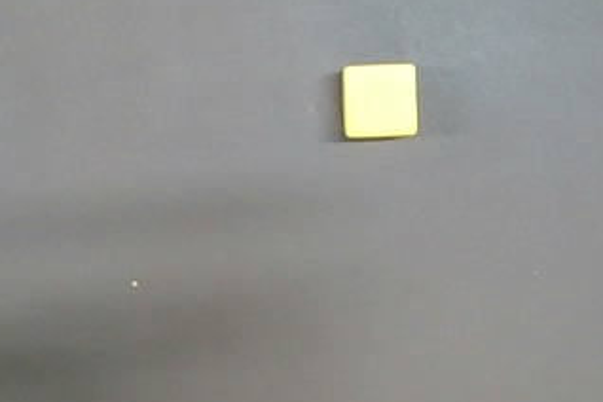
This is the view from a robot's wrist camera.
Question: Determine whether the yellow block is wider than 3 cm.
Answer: yes

